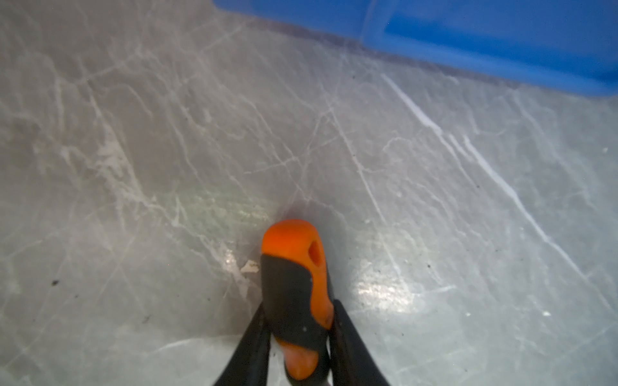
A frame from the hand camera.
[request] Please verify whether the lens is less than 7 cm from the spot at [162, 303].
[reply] nope
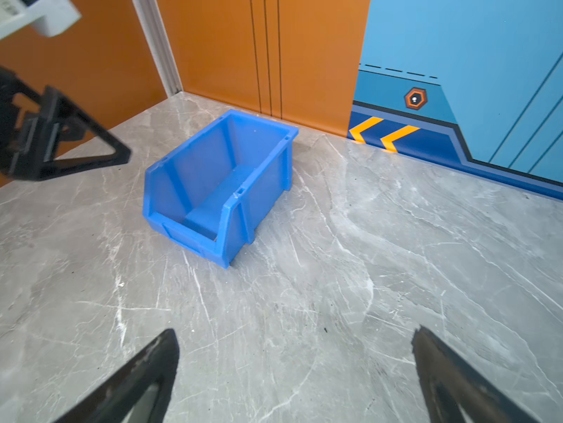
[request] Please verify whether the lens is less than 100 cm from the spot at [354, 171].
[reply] yep
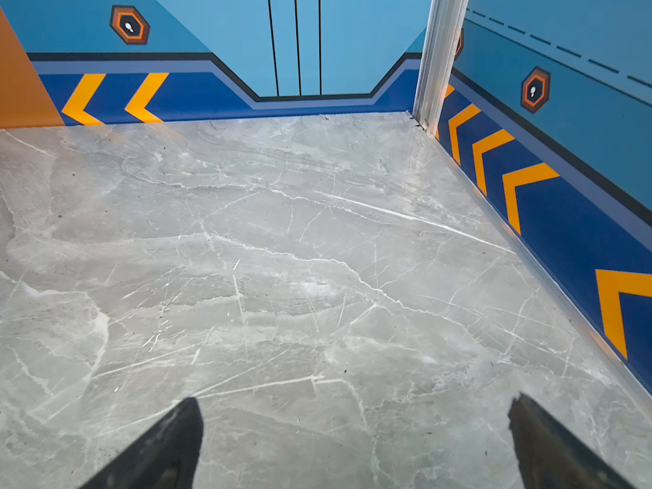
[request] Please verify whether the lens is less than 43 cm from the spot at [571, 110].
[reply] yep
